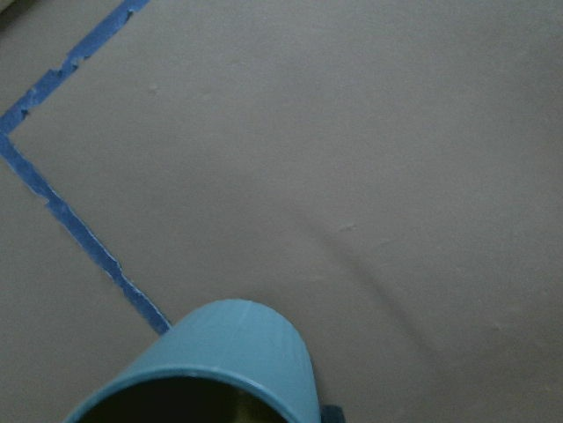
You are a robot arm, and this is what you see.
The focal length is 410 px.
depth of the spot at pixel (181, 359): 5.6 in
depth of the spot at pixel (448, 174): 8.4 in
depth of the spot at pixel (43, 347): 8.6 in
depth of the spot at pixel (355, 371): 8.4 in
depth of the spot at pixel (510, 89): 8.3 in
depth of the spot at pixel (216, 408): 8.0 in
